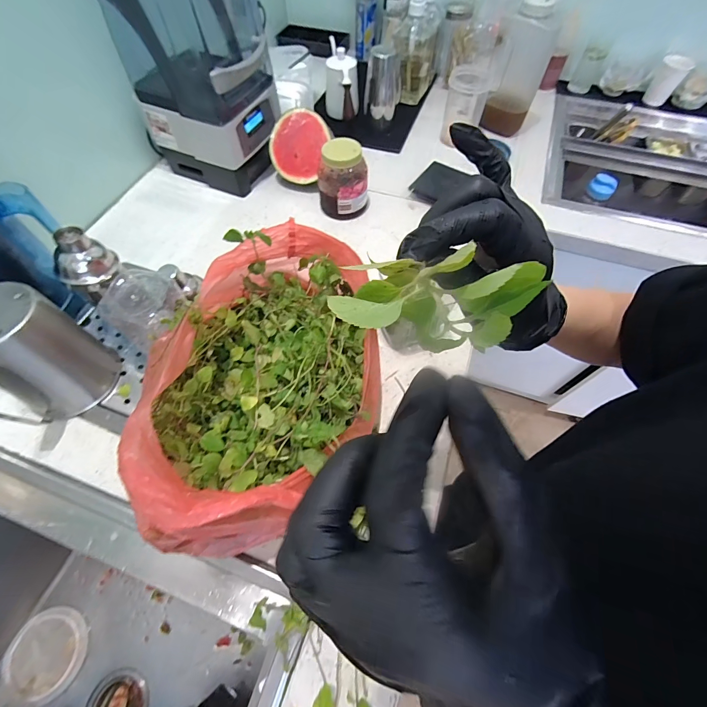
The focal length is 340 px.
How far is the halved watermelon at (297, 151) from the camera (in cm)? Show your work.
Edges: (301, 108), (301, 185)
Real size ≈ 17.8 cm
Apparent size = 185 − 108 = 77 px
Distance from the camera = focal length × real size ÷ apparent size = 340 × 17.8 ÷ 77 = 78.6 cm
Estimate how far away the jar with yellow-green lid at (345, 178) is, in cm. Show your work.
Edges: (342, 137), (344, 219)
Real size ≈ 17.8 cm
Apparent size = √((344 − 342)² + (219 − 137)²) = 82 px
Distance from the camera = focal length × real size ÷ apparent size = 340 × 17.8 ÷ 82 = 73.8 cm
